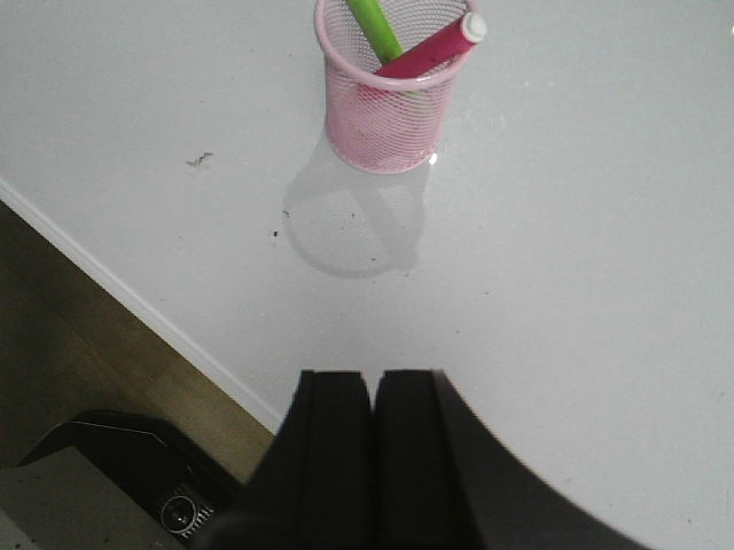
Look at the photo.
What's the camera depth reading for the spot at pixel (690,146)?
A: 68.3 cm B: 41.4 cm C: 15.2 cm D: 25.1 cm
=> B
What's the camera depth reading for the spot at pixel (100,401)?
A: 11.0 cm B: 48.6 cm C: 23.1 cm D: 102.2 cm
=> D
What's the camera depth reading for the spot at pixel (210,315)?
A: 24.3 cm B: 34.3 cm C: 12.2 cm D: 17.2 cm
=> B
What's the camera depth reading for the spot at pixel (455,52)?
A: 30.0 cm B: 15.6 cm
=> A
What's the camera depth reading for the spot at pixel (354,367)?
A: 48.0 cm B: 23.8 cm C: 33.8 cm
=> C
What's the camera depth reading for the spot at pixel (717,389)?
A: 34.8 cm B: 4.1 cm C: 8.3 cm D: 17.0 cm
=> A
